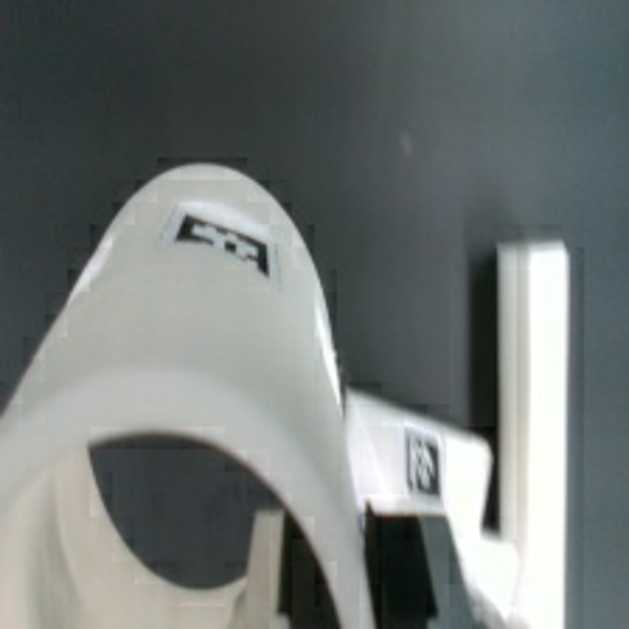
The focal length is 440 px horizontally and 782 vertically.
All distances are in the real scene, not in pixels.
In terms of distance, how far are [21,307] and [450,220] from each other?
22.0 centimetres

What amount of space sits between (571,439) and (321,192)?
175 mm

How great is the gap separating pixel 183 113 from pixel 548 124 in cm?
20.1

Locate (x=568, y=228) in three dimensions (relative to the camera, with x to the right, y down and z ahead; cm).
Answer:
(14.6, -2.6, 26.0)

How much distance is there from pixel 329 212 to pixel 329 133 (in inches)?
0.91

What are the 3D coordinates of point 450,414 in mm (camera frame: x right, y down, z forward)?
(76, 34, 255)

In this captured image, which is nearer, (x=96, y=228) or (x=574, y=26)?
(x=96, y=228)

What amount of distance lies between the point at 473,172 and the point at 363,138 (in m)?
0.064

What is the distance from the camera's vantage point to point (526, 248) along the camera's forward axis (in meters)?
0.252

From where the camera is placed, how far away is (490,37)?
0.802ft

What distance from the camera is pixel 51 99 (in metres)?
0.210

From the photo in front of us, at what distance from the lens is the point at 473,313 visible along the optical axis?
25.3 cm

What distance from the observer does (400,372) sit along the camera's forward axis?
248mm

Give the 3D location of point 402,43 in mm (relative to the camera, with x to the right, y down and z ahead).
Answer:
(45, -79, 236)

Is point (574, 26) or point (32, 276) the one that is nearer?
point (32, 276)

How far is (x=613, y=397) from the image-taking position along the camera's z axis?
273 mm

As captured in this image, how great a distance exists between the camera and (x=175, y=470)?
0.757ft

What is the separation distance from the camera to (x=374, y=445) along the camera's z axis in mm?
243

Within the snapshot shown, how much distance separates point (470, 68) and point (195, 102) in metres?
0.147

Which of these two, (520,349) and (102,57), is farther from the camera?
(520,349)

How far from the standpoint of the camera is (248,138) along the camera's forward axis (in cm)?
22.6
